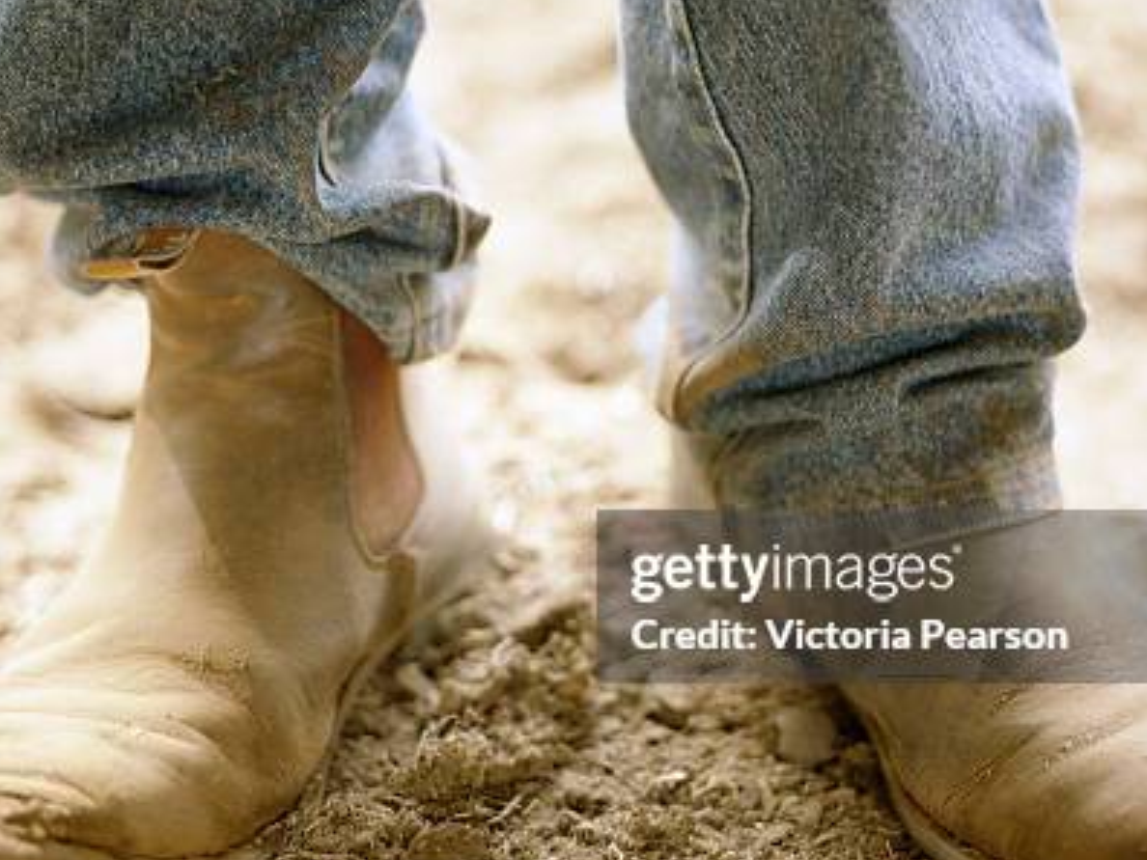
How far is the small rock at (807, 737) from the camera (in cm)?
94.3
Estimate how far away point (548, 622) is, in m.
1.032
